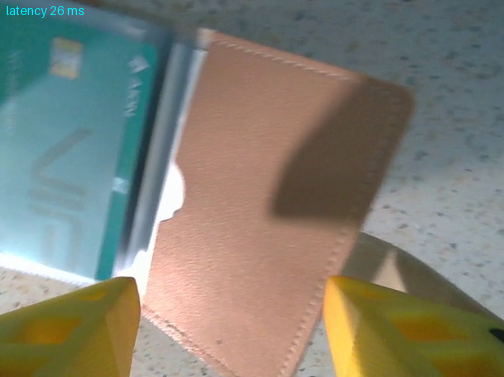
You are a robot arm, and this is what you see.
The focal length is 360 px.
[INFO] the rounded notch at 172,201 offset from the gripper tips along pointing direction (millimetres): 37
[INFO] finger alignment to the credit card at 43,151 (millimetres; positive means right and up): (-61, 24)
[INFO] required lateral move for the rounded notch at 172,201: left
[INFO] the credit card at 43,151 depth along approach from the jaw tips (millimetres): 37
